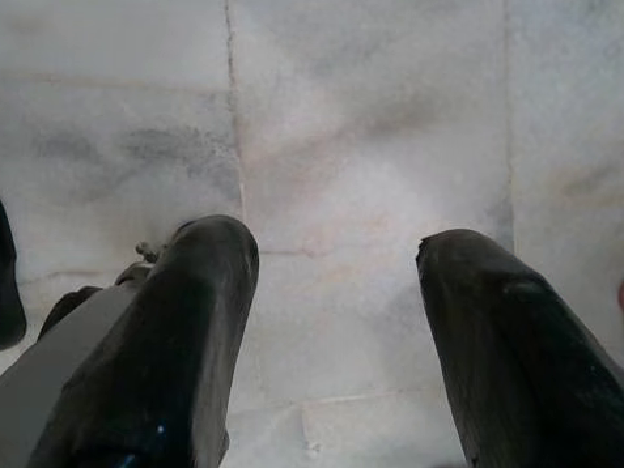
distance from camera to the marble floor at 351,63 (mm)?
621mm

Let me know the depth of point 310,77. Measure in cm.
62.1cm

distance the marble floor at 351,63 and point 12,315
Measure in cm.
49.7cm

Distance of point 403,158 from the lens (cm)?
64.2cm

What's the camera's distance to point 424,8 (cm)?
61.7cm

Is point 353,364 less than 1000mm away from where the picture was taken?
Yes

